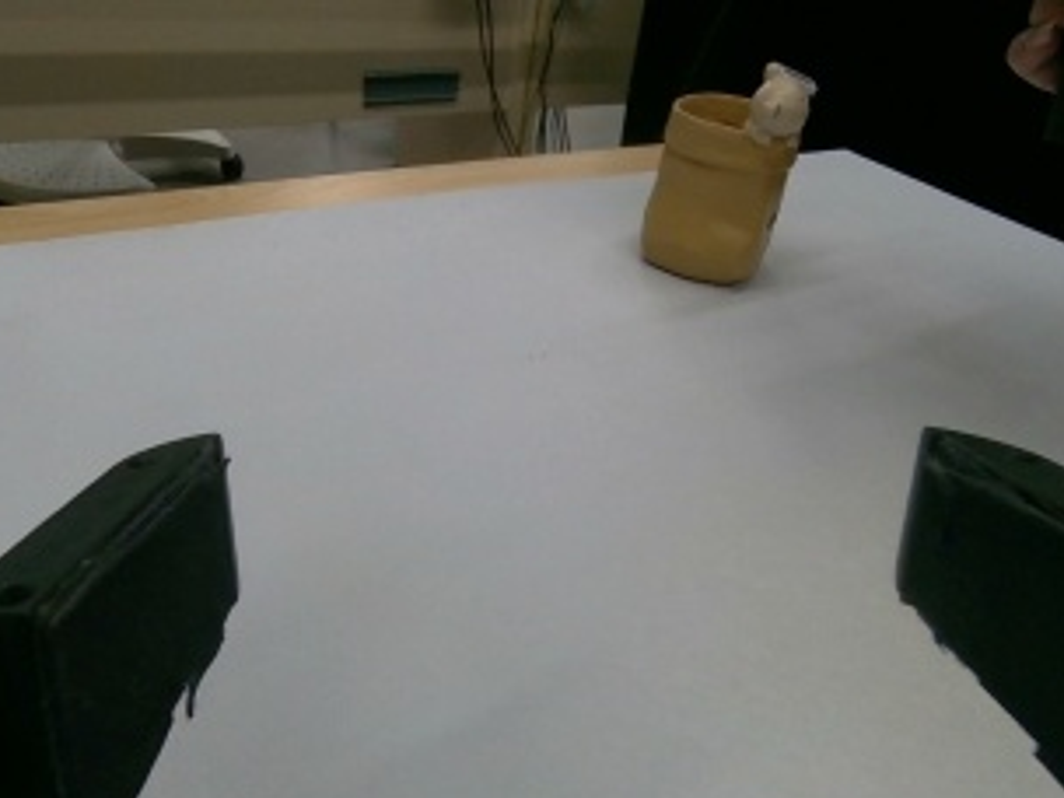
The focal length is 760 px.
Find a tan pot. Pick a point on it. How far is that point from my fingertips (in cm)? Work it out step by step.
Where the fingertips would meet: pixel (548, 470), depth ~ 11.4 cm
Tan pot: pixel (722, 173), depth ~ 36.9 cm
Ahead = object depth - fingertip depth = 36.9 - 11.4 = 25.5 cm
Right of the fingertips ~ 10.7 cm
Down from the fingertips ~ -12.8 cm
Total distance = sqrt(ahead**2 + right**2 + down**2) = sqrt(25.5**2 + 10.7**2 + (-12.8)**2) = 30.5 cm
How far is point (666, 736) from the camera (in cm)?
19.1
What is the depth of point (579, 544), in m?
0.24
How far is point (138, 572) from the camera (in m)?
0.07
